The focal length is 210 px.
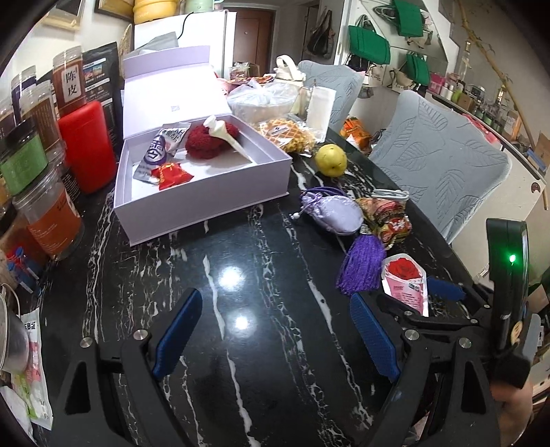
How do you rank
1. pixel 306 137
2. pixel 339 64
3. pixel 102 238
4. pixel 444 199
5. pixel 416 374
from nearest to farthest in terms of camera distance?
1. pixel 416 374
2. pixel 102 238
3. pixel 306 137
4. pixel 444 199
5. pixel 339 64

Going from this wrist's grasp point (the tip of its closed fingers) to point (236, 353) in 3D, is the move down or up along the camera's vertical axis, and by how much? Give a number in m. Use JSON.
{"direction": "down", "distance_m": 0.065}

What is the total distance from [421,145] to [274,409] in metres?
0.702

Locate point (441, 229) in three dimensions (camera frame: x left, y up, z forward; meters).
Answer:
(-0.450, 0.010, 0.434)

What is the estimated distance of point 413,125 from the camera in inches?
19.60

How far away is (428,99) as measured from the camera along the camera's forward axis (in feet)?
3.528

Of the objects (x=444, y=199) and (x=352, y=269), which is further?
(x=444, y=199)

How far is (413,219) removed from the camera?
296 mm

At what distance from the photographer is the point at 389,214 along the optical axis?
8.67 inches

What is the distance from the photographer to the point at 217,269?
8.10 inches

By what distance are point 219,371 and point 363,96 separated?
236.6cm

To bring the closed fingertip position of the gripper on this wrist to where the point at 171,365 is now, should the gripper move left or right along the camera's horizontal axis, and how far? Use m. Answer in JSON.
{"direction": "left", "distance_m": 0.042}

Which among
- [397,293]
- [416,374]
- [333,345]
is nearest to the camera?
[416,374]

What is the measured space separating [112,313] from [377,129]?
8.263 feet

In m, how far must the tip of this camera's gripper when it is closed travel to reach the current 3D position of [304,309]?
0.072

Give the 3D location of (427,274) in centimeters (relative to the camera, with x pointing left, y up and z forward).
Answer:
(-20.2, -5.6, 22.1)

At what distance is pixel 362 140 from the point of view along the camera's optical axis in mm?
1797

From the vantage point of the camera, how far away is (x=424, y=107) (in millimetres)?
456

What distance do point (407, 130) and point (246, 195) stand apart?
59.7cm

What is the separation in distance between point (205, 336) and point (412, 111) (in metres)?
0.769

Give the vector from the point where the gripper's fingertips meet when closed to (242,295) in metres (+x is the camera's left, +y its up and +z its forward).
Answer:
(0.028, -0.023, 0.059)

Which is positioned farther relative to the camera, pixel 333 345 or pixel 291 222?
pixel 291 222

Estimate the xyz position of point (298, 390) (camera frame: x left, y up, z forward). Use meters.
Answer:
(-0.020, -0.126, 0.134)

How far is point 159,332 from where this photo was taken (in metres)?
0.072

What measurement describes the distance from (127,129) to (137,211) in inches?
9.42

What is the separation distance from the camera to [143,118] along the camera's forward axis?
1.007 ft

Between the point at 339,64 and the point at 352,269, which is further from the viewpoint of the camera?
the point at 339,64
